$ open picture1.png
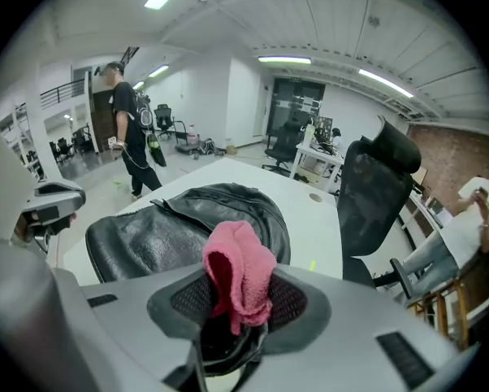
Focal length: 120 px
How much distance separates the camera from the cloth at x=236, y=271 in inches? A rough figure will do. Roughly 3 inches from the viewpoint.
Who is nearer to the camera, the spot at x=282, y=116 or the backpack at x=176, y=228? The backpack at x=176, y=228 is nearer.
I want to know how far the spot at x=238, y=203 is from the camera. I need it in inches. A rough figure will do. Approximately 13 inches.
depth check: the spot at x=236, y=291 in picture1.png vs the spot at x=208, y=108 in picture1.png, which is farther Looks like the spot at x=208, y=108 in picture1.png.
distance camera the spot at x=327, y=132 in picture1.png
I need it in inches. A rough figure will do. Maybe 46 inches.
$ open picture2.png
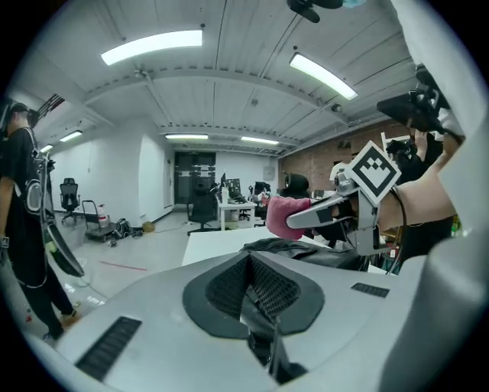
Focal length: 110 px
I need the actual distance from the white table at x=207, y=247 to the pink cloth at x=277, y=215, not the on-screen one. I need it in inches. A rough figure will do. Close to 16 inches.
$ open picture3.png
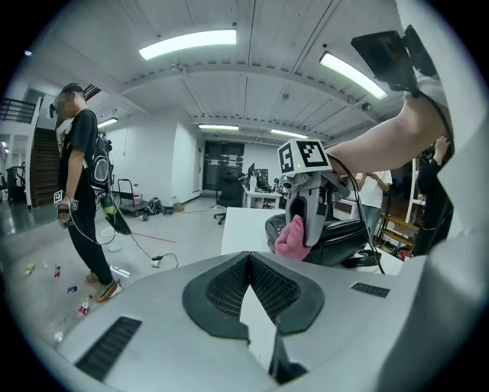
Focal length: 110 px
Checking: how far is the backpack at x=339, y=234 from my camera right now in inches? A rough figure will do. Approximately 8 inches.
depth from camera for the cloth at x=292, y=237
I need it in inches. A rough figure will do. It's about 7 inches away.
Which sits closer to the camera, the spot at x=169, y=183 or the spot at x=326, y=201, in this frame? The spot at x=326, y=201 is nearer.
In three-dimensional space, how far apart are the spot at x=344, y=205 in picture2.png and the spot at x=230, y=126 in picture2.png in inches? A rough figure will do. 149 inches or so.
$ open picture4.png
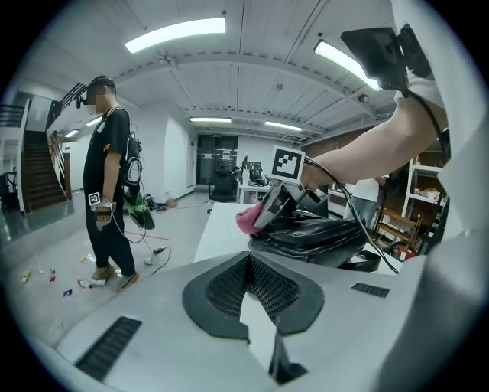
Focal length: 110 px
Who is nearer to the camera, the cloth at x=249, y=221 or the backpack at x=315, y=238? the backpack
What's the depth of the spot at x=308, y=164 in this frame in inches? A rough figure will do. Close to 9 inches.
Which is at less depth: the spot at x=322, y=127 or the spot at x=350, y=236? Going with the spot at x=350, y=236.
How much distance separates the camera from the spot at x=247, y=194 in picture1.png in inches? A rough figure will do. It's 13 inches away.
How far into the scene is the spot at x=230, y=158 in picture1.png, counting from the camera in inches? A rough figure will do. The depth is 116 inches.
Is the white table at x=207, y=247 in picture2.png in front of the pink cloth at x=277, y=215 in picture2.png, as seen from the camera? Nope.
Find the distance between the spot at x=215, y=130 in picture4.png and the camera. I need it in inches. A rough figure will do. Approximately 168 inches.
